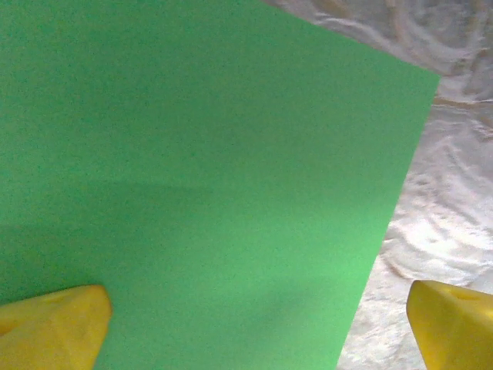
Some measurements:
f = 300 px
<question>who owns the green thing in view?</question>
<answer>Can't tell who owns it from a photo.</answer>
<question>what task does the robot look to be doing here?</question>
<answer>It's not clear, but the gripper may be about to pick up or handle the flat green item.</answer>
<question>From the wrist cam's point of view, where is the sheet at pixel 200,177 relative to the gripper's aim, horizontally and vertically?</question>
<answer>left: 17 mm, up: 34 mm</answer>
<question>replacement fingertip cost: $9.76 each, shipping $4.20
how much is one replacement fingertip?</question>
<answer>One replacement fingertip is $9.76.</answer>
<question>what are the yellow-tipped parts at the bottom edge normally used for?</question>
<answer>They look like gripper fingers, which are used for grasping and holding things.</answer>
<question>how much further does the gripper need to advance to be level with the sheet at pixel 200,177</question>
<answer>15 mm</answer>
